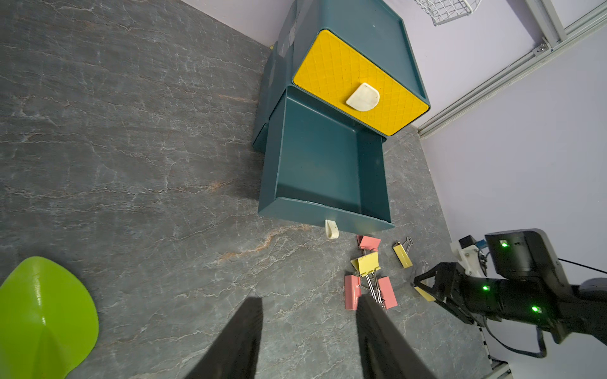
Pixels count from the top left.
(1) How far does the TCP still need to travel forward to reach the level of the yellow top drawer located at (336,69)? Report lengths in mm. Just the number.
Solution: 219
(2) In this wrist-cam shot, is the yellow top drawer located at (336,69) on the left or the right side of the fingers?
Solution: right
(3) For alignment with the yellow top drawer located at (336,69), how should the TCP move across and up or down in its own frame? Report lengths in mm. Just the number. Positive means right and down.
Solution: (35, -90)
